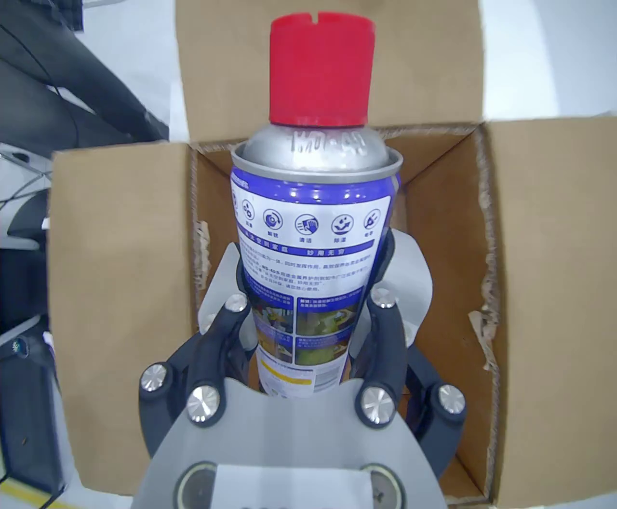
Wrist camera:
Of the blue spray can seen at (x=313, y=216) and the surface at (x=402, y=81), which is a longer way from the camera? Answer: surface at (x=402, y=81)
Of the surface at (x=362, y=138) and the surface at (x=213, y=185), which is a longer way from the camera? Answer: surface at (x=213, y=185)
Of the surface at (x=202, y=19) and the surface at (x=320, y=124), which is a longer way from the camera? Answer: surface at (x=202, y=19)
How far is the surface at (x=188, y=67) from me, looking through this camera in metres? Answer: 0.175
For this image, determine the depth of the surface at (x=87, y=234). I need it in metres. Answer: 0.180
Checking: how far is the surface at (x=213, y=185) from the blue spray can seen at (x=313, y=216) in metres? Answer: 0.177
